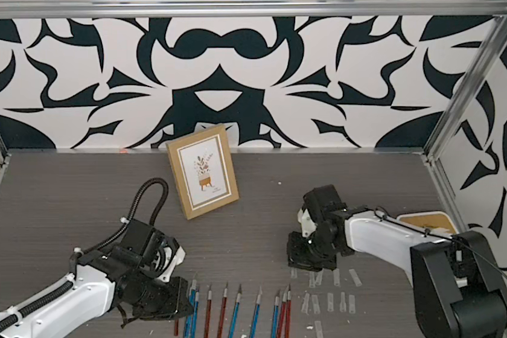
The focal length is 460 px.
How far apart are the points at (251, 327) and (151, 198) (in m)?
0.368
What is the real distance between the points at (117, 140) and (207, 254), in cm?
42.4
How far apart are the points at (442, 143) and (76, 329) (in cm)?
108.4
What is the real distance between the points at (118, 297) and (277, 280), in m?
0.449
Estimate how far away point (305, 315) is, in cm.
94.1
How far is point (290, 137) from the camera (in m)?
1.246
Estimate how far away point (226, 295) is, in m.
0.962
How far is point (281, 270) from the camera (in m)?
1.005
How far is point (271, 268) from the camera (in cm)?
101.0
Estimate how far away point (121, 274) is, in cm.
63.3
